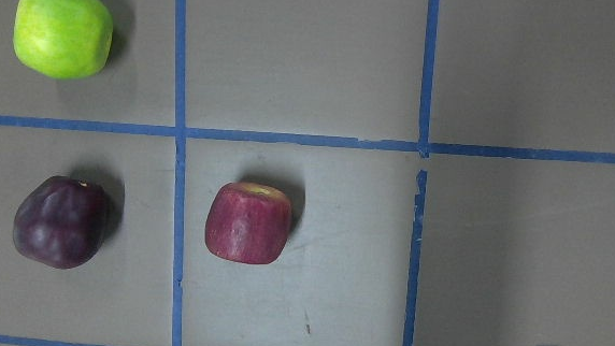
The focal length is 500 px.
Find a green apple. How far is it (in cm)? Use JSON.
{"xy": [62, 31], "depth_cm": 41.9}
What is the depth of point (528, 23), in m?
0.457
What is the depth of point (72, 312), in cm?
53.1
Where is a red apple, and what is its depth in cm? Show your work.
Location: (248, 225)
Endpoints: (209, 213), (289, 233)
Span in pixels = √((289 − 209)² + (233 − 213)²) = 82 px
Real span ≈ 7.4 cm
Distance = focal length × real span / span in pixels = 500 × 7.4 / 82 = 45.1 cm
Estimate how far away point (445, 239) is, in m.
0.491
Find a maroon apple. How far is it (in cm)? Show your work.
Location: (60, 222)
Endpoints: (48, 264), (76, 180)
Span in pixels = √((76 − 48)² + (264 − 180)²) = 89 px
Real span ≈ 8.2 cm
Distance = focal length × real span / span in pixels = 500 × 8.2 / 89 = 46.1 cm
